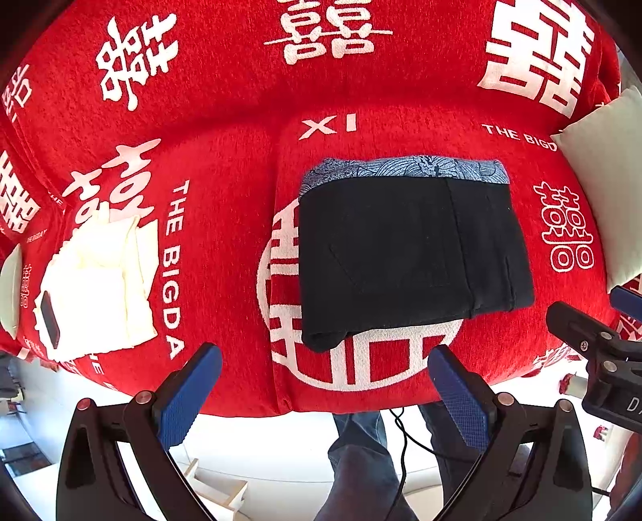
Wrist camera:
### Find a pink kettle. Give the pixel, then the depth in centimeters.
I don't see a pink kettle.

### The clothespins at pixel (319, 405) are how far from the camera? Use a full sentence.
The camera can't see the clothespins from here.

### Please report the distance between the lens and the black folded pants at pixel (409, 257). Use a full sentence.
The scene depth at the black folded pants at pixel (409, 257) is 24.6 centimetres.

